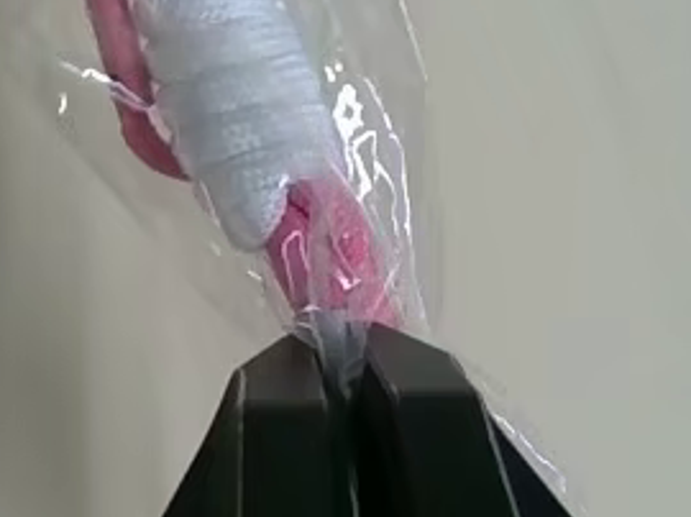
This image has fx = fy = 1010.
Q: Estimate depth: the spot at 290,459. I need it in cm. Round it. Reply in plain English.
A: I'd say 7 cm.
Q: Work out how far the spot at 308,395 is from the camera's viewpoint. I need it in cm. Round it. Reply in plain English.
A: Roughly 8 cm.
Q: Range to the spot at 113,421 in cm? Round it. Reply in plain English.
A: I'd say 16 cm.
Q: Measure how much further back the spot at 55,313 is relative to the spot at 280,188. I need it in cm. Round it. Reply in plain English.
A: The spot at 55,313 is farther by 6 cm.
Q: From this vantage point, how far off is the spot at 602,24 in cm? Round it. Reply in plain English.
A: It's about 27 cm away.
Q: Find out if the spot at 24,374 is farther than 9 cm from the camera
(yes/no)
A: Yes
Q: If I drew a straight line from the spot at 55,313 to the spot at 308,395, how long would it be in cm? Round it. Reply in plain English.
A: Straight line: 9 cm.
